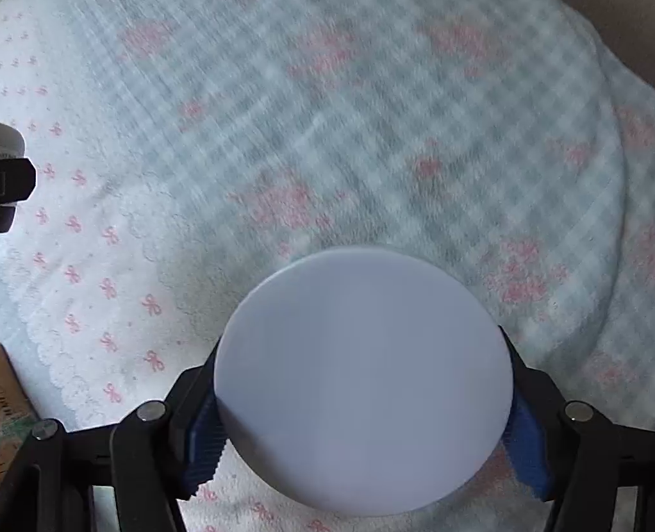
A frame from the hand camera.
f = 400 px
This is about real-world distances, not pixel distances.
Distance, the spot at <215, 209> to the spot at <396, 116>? Roughly 12.9 cm.
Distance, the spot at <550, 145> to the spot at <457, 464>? Roughly 21.4 cm.
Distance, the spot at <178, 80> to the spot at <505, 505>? Roughly 36.3 cm.
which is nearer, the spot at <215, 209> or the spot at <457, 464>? The spot at <457, 464>.
